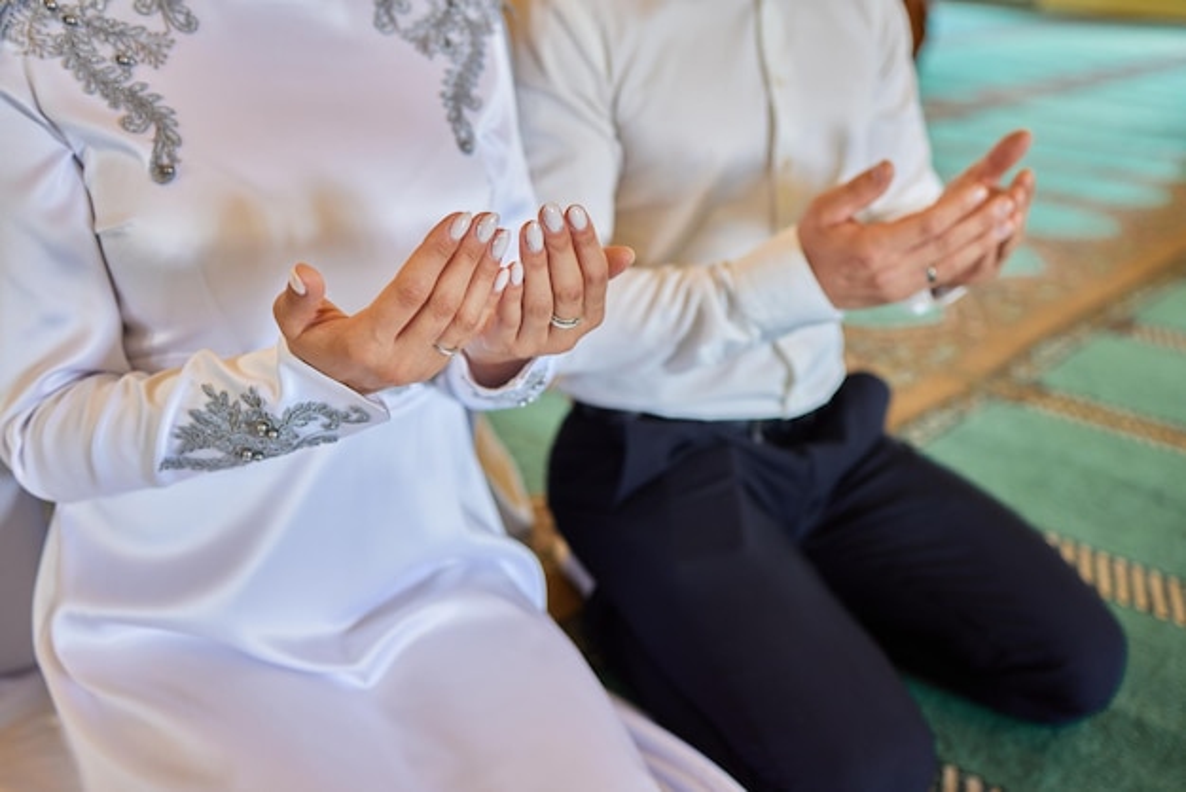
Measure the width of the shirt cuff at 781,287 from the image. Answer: 65 mm
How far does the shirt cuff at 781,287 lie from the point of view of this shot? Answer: 1096 mm
